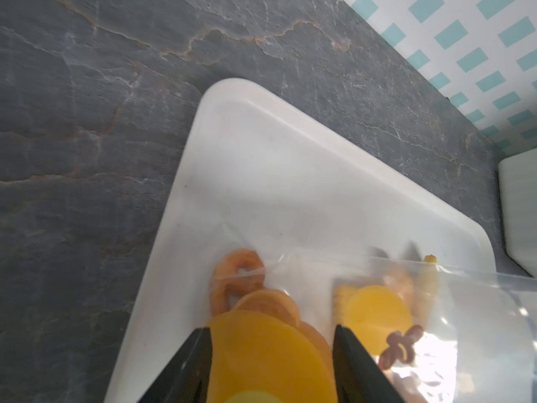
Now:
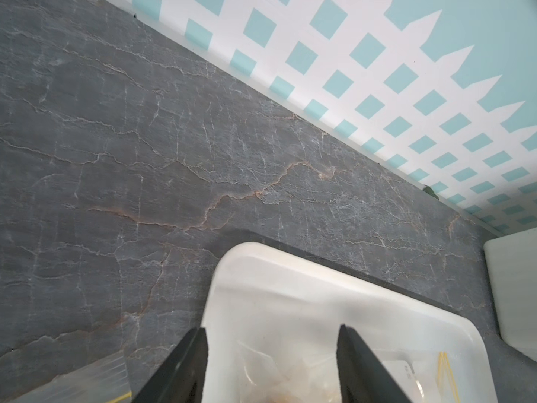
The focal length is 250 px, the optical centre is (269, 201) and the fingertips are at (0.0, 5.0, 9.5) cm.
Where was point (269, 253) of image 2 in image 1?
[268, 100]
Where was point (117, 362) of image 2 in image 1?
[70, 184]
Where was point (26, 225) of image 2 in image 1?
out of view
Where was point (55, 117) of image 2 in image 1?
out of view
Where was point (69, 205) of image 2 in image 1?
out of view
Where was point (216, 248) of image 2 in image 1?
[203, 85]
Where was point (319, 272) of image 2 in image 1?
[330, 142]
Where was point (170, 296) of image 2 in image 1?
[143, 124]
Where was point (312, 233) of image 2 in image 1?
[321, 103]
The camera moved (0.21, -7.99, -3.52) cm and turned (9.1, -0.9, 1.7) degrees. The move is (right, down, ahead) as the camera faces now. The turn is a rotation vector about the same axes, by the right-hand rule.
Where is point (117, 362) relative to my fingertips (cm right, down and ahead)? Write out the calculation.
In image 1: (70, 184)
Lens distortion: small
Corrected for the turn = (70, 184) rotated by (-9.1, 0.9, -1.7) degrees = (76, 230)
Disparity in y = 230 - 362 = -132 px
Pixels from centre = 230 - 201 = 29 px
Depth = (focal length · move down - pixels from centre · move ahead) / disparity = (250 · (-7.99) - 29 · (-3.52)) / (-132) = (-1997.5 - (-102.08)) / (-132) = -1895.42 / (-132) = 14.4 cm
Right of the camera ≈ -8.8 cm
Down from the camera ≈ 8.7 cm
Offset = (right, down, depth) - fingertips = (-8.8, 8.7, 14.4) - (0.0, 5.0, 9.5) = (-8.8, 3.7, 4.9) cm
If I closed now, would that point be between the fingertips? no
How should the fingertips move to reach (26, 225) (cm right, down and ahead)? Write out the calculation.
In image 1: out of view, so can't triangulate
Depth ≈ 15.5 cm
Right of the camera = (x - centre x) · depth / focal length = (26 - 269) · 15.5 / 250 = -15.1 cm
Down from the camera = (y - centre y) · depth / focal length = (225 - 201) · 15.5 / 250 = 1.5 cm
Offset = (right, down, depth) - fingertips = (-15.1, 1.5, 15.5) - (0.0, 5.0, 9.5) = (-15.1, -3.5, 6.0) cm
If I closed now, would that point be between the fingertips? no
